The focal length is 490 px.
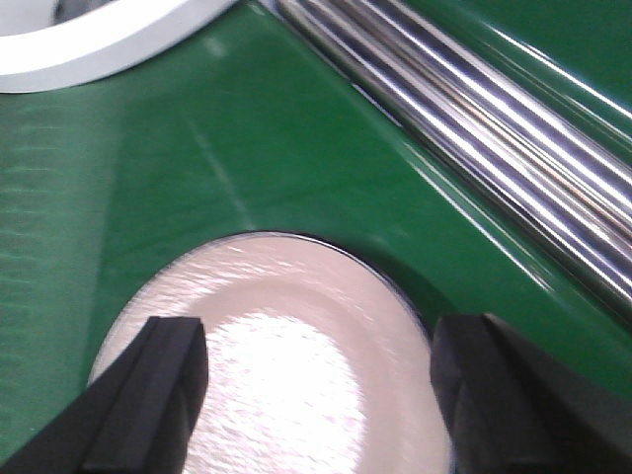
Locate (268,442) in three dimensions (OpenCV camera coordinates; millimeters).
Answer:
(-28, 133, 298)

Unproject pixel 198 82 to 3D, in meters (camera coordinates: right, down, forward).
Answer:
(-0.097, -0.118, 0.412)

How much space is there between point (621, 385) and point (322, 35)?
12.38 inches

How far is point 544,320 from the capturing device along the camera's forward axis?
289mm

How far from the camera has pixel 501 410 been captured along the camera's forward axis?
0.081m

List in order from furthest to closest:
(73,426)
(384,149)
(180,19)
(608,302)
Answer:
(180,19), (384,149), (608,302), (73,426)

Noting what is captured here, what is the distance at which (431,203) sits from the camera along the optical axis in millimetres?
327

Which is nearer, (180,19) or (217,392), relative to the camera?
(217,392)

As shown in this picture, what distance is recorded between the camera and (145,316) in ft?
1.077

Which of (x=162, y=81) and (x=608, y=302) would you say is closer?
(x=608, y=302)

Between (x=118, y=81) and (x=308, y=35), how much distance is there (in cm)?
17.5

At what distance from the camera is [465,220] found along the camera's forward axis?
0.319m

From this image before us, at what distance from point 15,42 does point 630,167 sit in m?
0.492

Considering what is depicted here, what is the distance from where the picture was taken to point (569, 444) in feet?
0.232

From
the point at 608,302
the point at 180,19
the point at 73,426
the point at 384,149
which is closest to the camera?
the point at 73,426

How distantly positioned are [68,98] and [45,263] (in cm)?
15.3

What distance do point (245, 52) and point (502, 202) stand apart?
0.238 m

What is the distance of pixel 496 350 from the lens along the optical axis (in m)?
0.096

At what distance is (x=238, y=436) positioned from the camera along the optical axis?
30.5 cm

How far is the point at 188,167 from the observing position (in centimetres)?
39.0

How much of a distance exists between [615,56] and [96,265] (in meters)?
0.402

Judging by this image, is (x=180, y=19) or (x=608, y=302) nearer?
(x=608, y=302)

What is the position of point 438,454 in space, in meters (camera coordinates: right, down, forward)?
(0.064, 0.120, 0.254)
